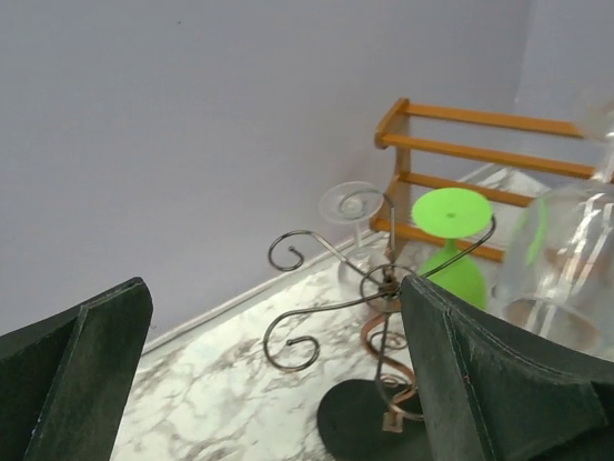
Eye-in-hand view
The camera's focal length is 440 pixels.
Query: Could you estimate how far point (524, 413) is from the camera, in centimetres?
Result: 7.2
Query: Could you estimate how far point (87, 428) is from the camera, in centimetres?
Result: 10.2
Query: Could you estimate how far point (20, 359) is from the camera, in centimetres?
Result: 7.8
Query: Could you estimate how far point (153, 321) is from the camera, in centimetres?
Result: 78.3
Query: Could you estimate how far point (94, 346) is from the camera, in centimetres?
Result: 10.5
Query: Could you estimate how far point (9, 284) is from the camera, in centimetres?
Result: 60.9
